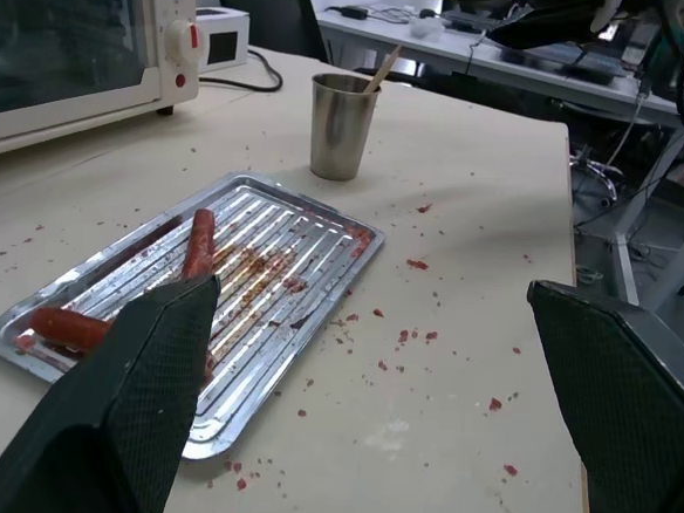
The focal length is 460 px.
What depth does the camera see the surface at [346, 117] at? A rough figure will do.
16 inches

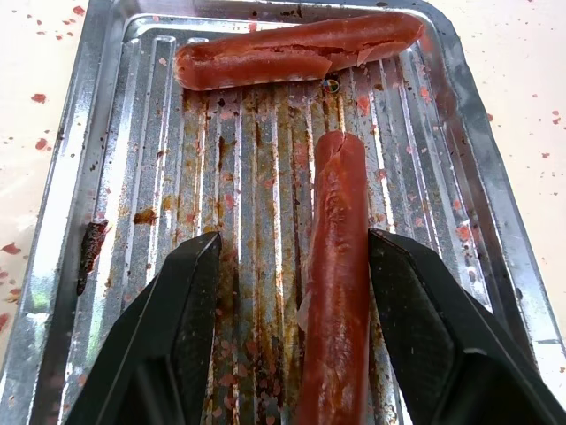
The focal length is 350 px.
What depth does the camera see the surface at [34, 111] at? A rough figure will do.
5 inches

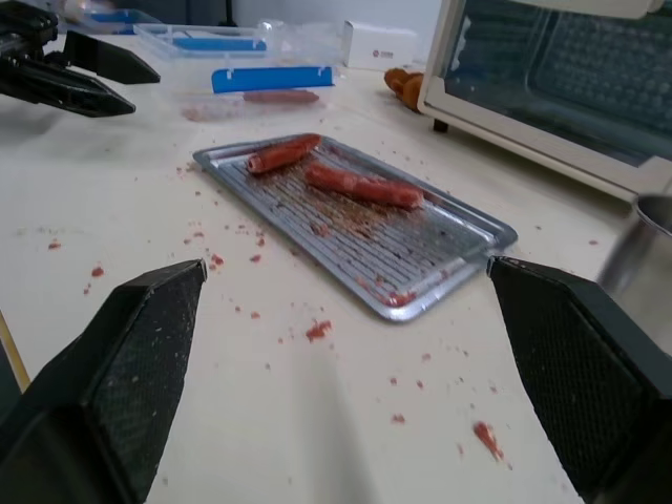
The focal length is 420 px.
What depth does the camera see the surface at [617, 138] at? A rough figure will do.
14 inches

